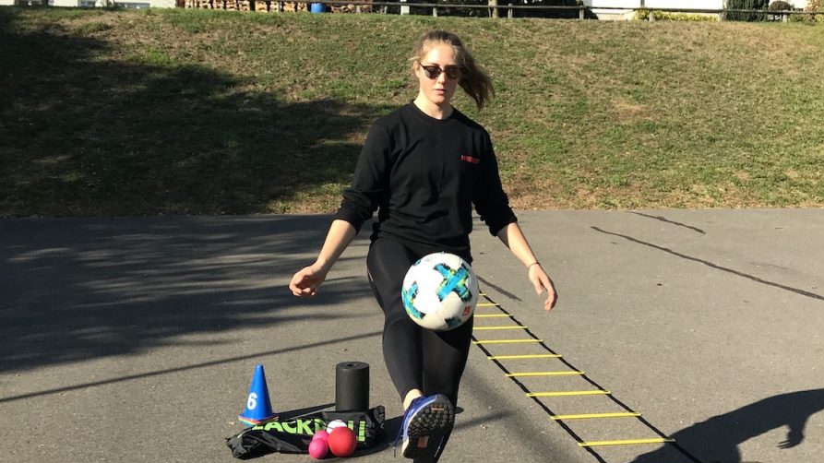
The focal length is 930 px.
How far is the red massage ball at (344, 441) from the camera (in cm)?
550.8
